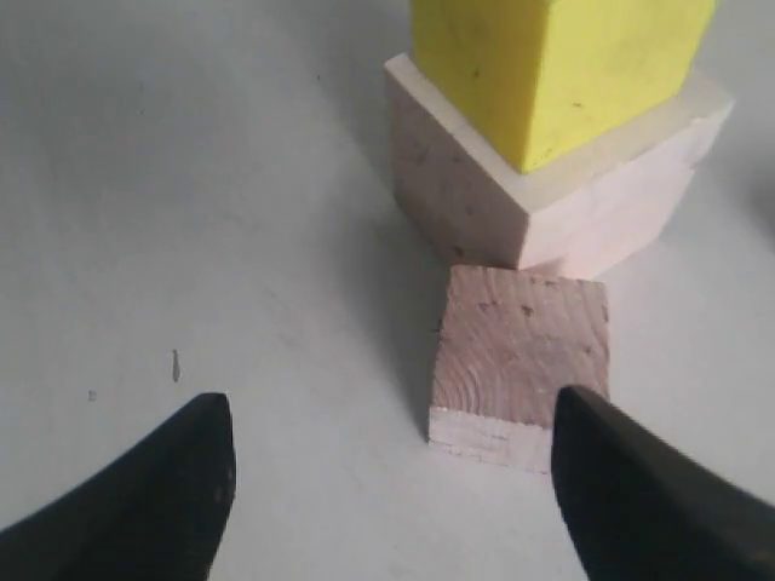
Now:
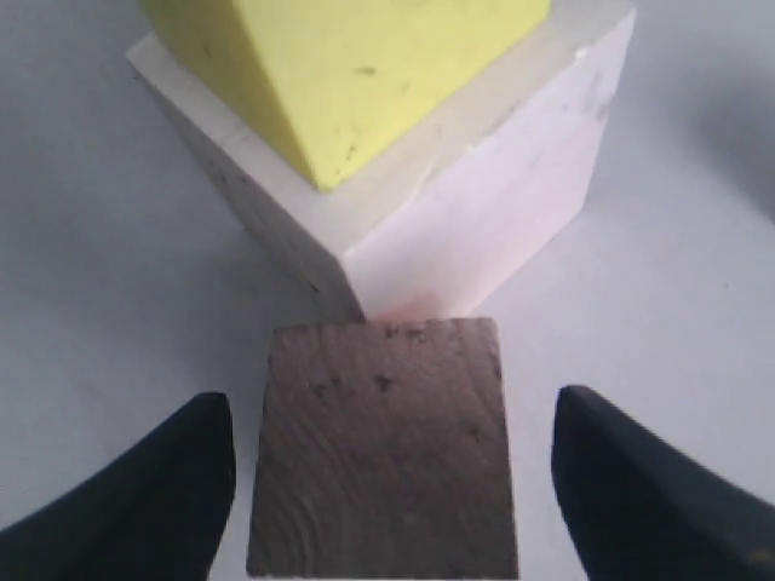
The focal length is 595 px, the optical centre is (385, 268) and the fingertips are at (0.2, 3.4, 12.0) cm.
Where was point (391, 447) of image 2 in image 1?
[530, 348]
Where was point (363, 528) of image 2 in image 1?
[509, 391]
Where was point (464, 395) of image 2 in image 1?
[582, 327]
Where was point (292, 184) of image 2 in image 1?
[500, 166]
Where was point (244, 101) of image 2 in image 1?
[486, 109]
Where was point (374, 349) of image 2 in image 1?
[522, 288]
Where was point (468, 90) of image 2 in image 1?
[621, 129]
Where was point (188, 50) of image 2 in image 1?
[446, 70]
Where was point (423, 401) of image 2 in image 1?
[553, 325]
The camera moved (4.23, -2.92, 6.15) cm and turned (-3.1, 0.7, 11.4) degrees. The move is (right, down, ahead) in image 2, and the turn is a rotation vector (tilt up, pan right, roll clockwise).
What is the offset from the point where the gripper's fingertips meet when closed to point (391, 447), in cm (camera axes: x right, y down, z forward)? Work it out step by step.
Same point in image 1: (530, 348)
Lens distortion: small
With the camera's turn undone = (530, 348) rotated by (3.1, -0.7, -11.4) degrees = (531, 286)
Disparity in y = 286 − 447 = -161 px
Pixels from centre = 286 − 268 = 18 px
Depth = (focal length × move down − pixels from centre × move ahead) ÷ disparity = (595 × (-2.92) − 18 × 6.15) ÷ (-161) = (-1737.4 − 110.7) ÷ (-161) = -1848.1 ÷ (-161) = 11.5 cm
Right of the camera = (x − centre x) × depth ÷ focal length = (391 − 385) × 11.5 ÷ 595 = 0.1 cm
Down from the camera = (y − centre y) × depth ÷ focal length = (447 − 268) × 11.5 ÷ 595 = 3.5 cm
From the fingertips = (right, down, depth) − fingertips = (0.1, 3.5, 11.5) − (0.2, 3.4, 12.0) = (-0.1, 0.1, -0.5) cm
Is that point where the fingertips would close? yes
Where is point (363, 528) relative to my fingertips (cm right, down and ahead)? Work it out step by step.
Same point in image 1: (509, 391)
Lens distortion: small
With the camera's turn undone = (509, 391) rotated by (3.1, -0.7, -11.4) degrees = (519, 332)
Disparity in y = 332 − 528 = -196 px
Pixels from centre = 332 − 268 = 64 px
Depth = (focal length × move down − pixels from centre × move ahead) ÷ disparity = (595 × (-2.92) − 64 × 6.15) ÷ (-196) = (-1737.4 − 393.6) ÷ (-196) = -2131 ÷ (-196) = 10.9 cm
Right of the camera = (x − centre x) × depth ÷ focal length = (363 − 385) × 10.9 ÷ 595 = -0.4 cm
Down from the camera = (y − centre y) × depth ÷ focal length = (528 − 268) × 10.9 ÷ 595 = 4.8 cm
From the fingertips = (right, down, depth) − fingertips = (-0.4, 4.8, 10.9) − (0.2, 3.4, 12.0) = (-0.6, 1.4, -1.1) cm
Is that point where the fingertips would close? yes
